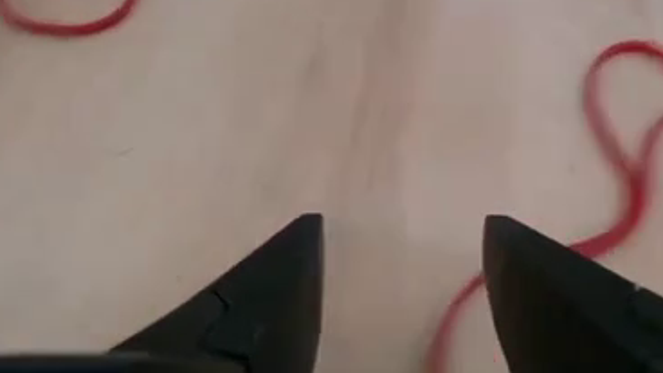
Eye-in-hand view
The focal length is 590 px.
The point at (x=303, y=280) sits 3 in from the camera.
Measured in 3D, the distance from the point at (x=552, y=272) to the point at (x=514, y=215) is 3 in.
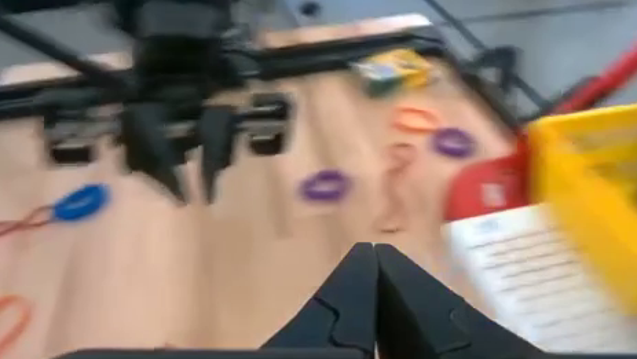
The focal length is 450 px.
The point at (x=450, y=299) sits 3 in from the camera.
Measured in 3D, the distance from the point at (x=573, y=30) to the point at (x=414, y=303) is 125 in.
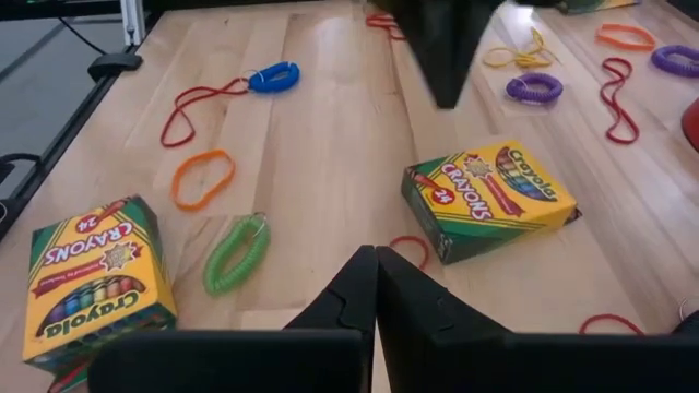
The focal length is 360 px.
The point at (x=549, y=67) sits 15 in from the camera.
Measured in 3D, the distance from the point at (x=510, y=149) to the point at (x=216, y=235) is 9 in.
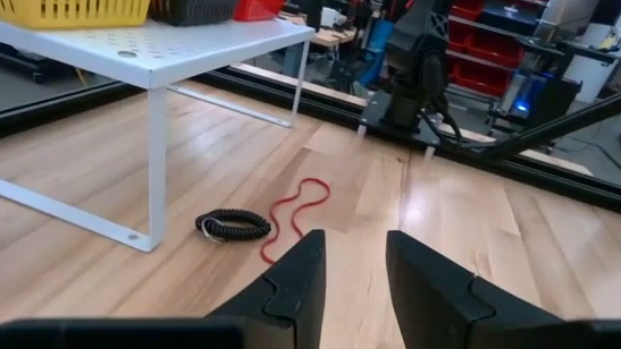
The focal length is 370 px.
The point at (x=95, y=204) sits 12 in from the camera.
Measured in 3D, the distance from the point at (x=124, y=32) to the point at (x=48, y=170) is 6 in.
